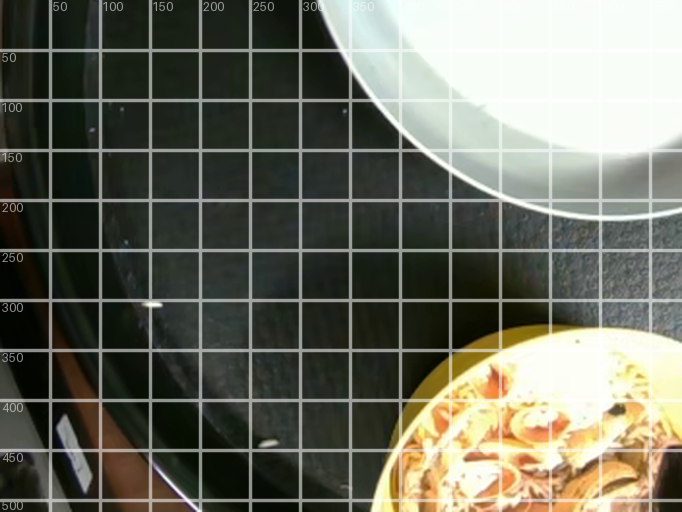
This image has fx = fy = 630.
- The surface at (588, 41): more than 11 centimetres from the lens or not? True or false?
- true
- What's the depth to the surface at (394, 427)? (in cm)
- 21.5 centimetres
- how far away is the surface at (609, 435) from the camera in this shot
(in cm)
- 20.3 centimetres
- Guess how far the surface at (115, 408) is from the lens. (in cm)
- 19.2 centimetres
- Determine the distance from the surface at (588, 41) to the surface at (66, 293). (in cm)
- 17.8 centimetres
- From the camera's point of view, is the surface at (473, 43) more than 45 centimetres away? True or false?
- false
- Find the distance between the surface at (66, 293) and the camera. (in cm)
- 18.6 centimetres
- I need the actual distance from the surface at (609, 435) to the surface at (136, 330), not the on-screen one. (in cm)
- 15.8 centimetres
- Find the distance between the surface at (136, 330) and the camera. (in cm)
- 20.4 centimetres
